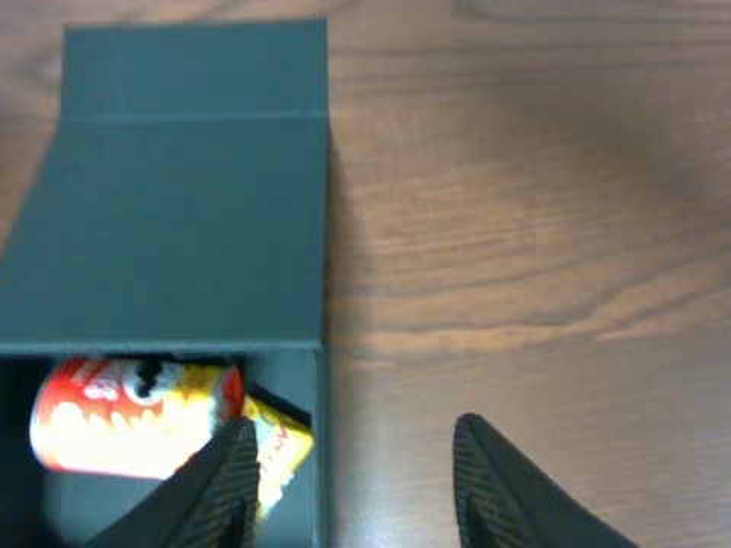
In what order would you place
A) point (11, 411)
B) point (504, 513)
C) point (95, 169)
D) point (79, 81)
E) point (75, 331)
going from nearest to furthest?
point (504, 513)
point (75, 331)
point (11, 411)
point (95, 169)
point (79, 81)

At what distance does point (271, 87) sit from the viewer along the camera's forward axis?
363mm

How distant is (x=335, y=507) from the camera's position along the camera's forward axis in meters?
0.331

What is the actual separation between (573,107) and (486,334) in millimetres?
179

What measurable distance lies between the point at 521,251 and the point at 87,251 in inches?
11.24

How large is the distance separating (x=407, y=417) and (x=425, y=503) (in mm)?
57

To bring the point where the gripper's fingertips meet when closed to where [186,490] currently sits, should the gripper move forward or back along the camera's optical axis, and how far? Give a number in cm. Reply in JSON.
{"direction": "back", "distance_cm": 2.9}

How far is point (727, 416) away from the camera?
0.342 meters

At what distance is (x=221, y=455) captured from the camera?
76mm

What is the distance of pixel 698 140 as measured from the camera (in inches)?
14.30

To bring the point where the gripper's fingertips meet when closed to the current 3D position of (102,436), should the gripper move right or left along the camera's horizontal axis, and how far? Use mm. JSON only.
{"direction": "left", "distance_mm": 142}

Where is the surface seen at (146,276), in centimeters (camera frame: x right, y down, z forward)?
(-12.8, 0.1, 28.5)

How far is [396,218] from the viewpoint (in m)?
0.354

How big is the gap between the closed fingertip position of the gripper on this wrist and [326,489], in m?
0.252

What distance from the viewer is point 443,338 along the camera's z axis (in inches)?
13.58

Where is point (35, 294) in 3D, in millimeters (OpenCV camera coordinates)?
(-191, 12, 278)

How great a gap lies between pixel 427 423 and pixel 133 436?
0.184m

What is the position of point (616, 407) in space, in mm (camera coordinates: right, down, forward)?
(171, 91, 341)

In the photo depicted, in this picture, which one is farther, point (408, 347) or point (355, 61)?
point (355, 61)

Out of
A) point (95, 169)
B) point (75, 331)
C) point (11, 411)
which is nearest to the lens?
point (75, 331)

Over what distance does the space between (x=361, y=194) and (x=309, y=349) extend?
0.448 ft

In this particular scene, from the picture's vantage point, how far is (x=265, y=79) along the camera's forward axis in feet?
1.191

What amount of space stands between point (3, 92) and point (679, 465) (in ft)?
1.815

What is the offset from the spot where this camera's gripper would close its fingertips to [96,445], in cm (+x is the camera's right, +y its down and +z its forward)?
(-14.6, 6.1, 17.3)

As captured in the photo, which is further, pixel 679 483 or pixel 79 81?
pixel 79 81

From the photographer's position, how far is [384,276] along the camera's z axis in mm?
349

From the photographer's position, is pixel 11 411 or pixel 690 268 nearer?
pixel 11 411
